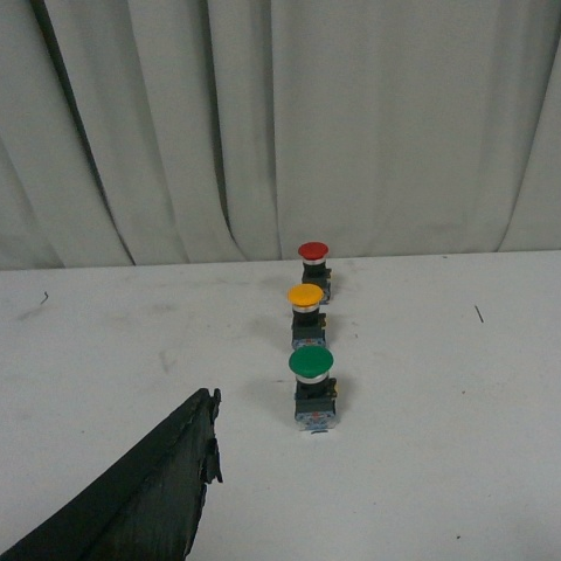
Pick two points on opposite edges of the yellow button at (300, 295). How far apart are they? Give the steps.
Actual size ≈ 3.7 cm
Edges: (288, 295), (323, 295)
Size in pixels = 323 − 288 = 35 px
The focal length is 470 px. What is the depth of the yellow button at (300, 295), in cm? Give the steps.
Depth = focal length × actual size / size in pixels = 470 × 3.7 / 35 = 49.7 cm
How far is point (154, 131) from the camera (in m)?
0.590
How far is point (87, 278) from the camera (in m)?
0.689
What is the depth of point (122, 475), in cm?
7.7
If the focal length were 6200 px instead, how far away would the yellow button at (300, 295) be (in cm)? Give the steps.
Depth = focal length × actual size / size in pixels = 6200 × 3.7 / 35 = 655.4 cm
